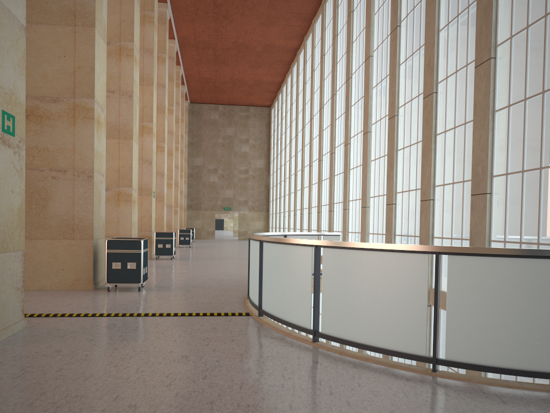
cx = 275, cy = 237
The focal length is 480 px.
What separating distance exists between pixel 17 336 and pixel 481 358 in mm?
7462

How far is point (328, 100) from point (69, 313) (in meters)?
24.0

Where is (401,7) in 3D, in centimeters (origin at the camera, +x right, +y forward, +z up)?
(498, 1870, 904)

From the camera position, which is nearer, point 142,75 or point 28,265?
point 28,265

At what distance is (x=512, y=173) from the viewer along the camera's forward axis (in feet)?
38.0

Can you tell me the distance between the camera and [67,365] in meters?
6.61

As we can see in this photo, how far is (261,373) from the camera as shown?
6.44 meters

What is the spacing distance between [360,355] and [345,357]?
0.24m

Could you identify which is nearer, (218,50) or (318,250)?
(318,250)

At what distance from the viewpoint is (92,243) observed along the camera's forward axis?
46.0ft

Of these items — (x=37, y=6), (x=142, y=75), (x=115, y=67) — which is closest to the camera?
(x=37, y=6)

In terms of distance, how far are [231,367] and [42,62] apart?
1158 cm

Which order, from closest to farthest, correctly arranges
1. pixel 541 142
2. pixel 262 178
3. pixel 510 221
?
pixel 541 142 → pixel 510 221 → pixel 262 178

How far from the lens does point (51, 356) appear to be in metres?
7.07

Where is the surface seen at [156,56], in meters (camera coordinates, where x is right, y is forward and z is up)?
(-6.95, 27.75, 10.58)

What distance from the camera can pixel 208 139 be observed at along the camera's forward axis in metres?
61.0

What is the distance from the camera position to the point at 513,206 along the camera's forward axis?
37.9ft

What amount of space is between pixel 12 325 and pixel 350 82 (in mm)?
21463

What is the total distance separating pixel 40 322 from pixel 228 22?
32339mm

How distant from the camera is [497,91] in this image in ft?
40.2

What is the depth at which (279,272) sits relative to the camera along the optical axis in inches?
364

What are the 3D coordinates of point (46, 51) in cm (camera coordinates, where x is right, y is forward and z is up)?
(-660, 1373, 538)

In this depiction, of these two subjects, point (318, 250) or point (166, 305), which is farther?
point (166, 305)
